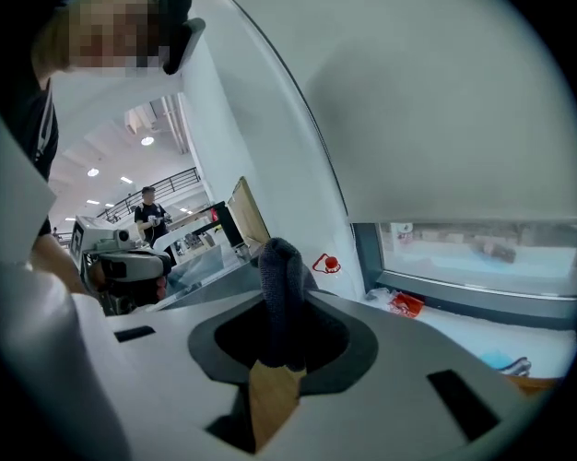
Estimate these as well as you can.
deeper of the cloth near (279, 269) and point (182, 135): Point (182, 135)
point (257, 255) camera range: 31 cm
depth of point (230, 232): 49 cm
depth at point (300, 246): 36 cm
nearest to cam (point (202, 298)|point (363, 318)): Point (363, 318)
